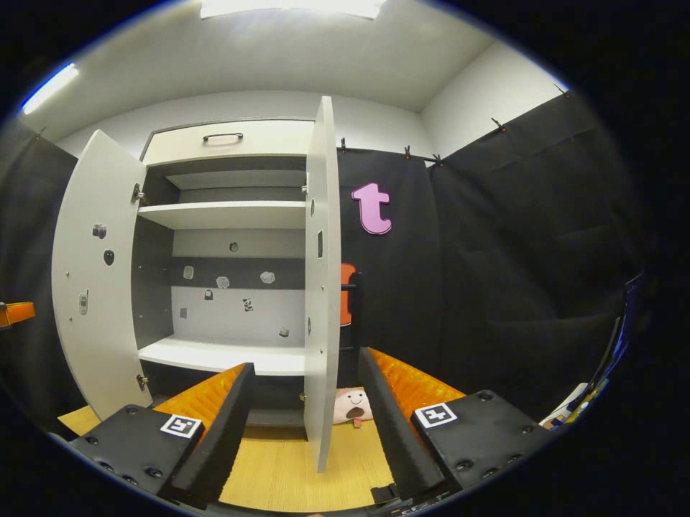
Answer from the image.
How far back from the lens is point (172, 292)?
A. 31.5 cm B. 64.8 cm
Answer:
B
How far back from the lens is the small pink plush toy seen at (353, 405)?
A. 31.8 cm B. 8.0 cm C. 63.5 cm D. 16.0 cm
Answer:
C
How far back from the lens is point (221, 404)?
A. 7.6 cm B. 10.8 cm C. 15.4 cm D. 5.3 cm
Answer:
A
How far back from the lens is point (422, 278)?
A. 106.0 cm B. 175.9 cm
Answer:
A
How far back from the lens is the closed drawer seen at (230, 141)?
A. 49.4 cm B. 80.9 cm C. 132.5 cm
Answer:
A
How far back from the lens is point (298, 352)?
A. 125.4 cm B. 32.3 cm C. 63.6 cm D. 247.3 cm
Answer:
C
